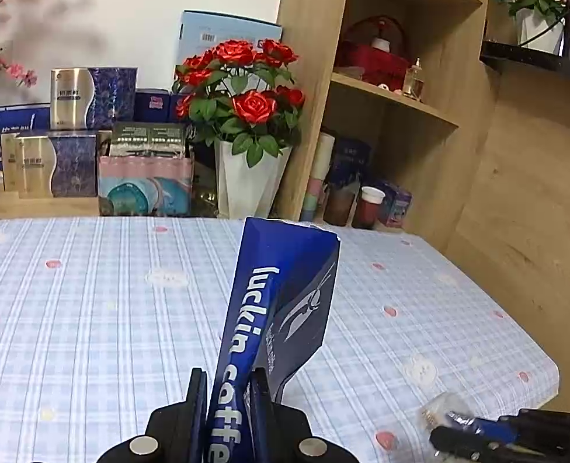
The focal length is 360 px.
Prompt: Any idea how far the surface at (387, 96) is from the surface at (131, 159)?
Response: 0.576 m

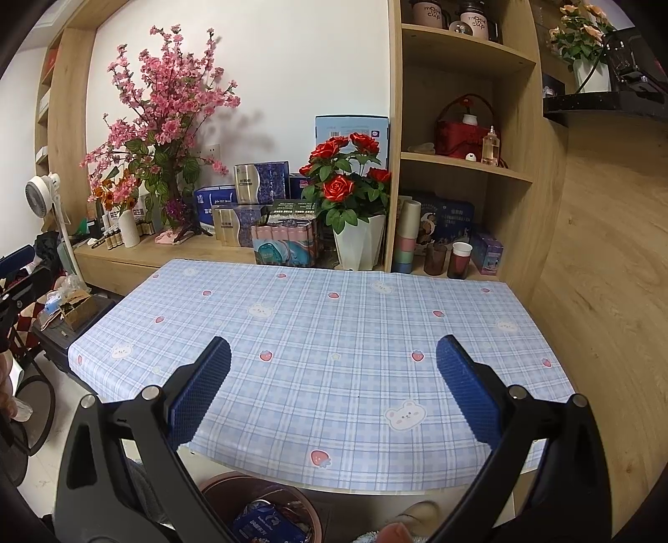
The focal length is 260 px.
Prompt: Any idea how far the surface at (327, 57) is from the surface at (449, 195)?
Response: 0.760 m

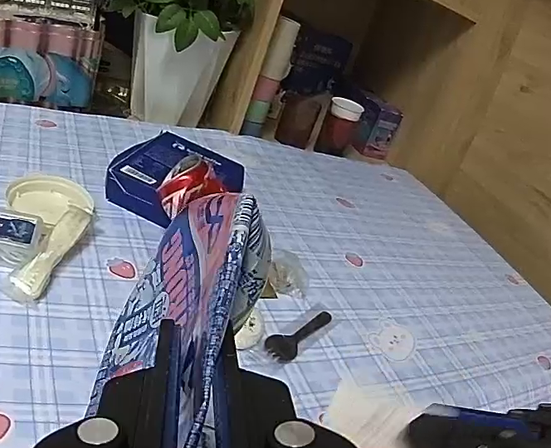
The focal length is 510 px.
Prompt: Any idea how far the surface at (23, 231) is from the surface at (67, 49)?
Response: 0.390 m

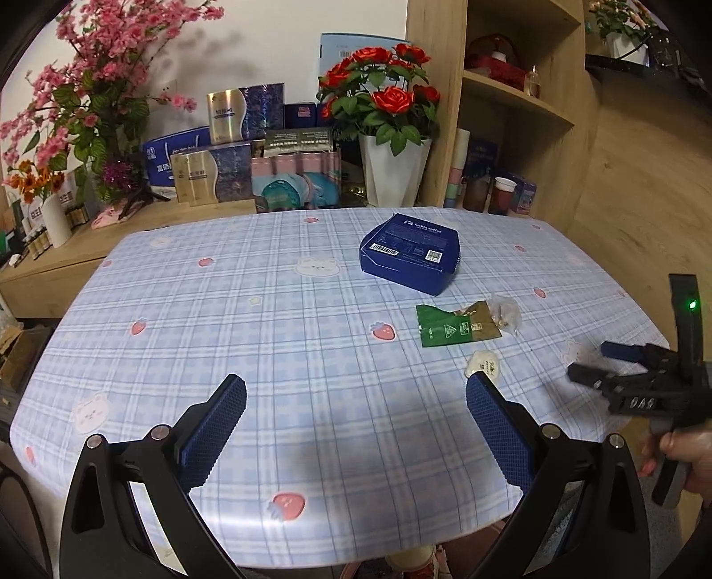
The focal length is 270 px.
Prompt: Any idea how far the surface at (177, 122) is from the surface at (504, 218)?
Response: 1.093 m

